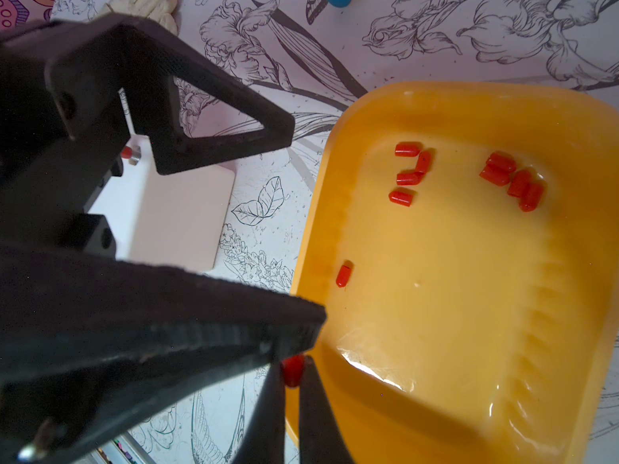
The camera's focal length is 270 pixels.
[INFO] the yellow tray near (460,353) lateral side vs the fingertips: Right
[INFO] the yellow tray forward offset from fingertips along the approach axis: 0.08 m
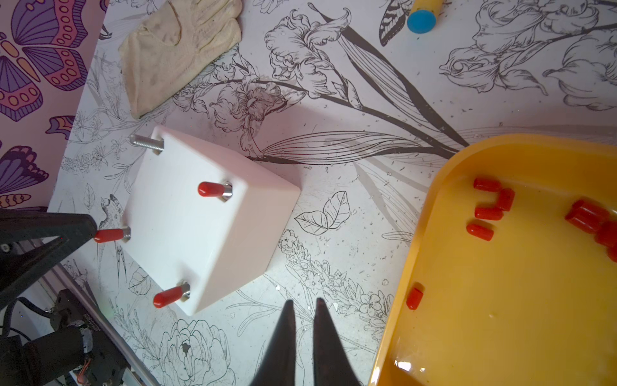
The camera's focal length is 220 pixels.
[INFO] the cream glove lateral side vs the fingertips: Left
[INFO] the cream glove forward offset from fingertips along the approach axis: 0.32 m
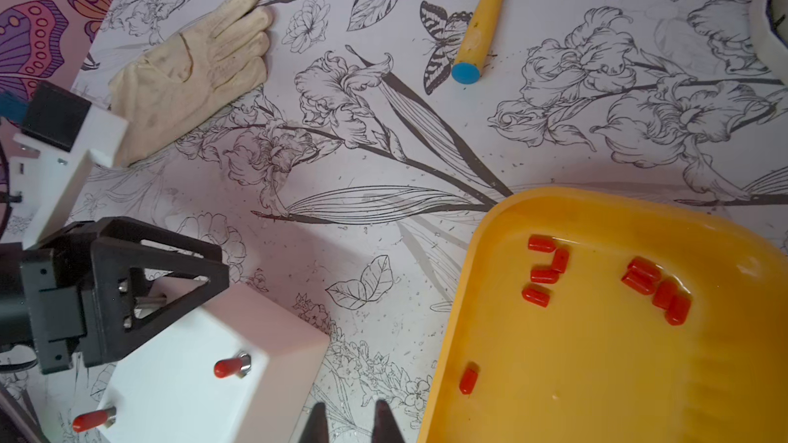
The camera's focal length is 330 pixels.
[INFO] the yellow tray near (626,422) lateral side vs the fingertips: Right
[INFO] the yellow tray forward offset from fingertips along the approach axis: 0.09 m
